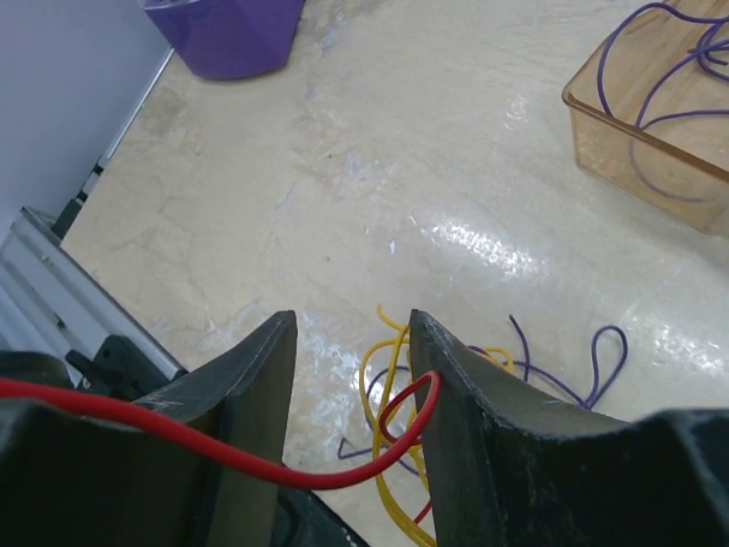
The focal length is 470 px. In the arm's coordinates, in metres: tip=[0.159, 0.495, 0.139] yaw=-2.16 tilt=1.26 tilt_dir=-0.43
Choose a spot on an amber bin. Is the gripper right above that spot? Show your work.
Amber bin: pixel (671, 165)
Going straight down, the gripper lands at: (451, 369)
Gap right in the picture ~ 0.107 m
Gap up in the picture ~ 0.063 m
Picture right, in the arm's axes = (cos(yaw), sin(yaw)) = (cos(-2.16), sin(-2.16)) = (-0.556, -0.831)
Picture up, in the arm's axes = (-sin(yaw), cos(yaw)) = (0.831, -0.556)
Move = gap right * picture right + gap up * picture up = 0.107 * (-0.556, -0.831) + 0.063 * (0.831, -0.556) = (-0.007, -0.124) m
Goal = tip + move = (0.159, 0.495) + (-0.007, -0.124) = (0.152, 0.371) m
Distance to move = sqrt((-0.007)**2 + (-0.124)**2) = 0.124 m
Lined up (within 0.02 m)? 0.124 >= 0.02, so no
